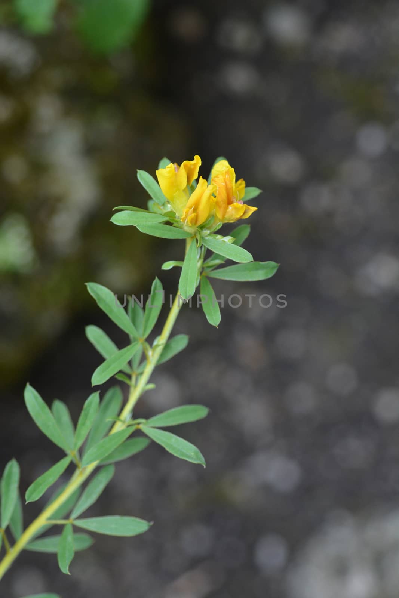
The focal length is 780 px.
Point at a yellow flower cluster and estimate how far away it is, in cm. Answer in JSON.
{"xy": [203, 193], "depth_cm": 17.5}
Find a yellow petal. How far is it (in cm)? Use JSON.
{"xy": [200, 204], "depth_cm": 17.6}
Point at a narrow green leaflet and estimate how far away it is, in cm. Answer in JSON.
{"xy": [114, 525], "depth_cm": 21.2}
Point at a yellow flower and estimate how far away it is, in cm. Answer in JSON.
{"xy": [229, 194], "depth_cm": 17.7}
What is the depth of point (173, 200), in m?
0.183
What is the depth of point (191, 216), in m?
0.177
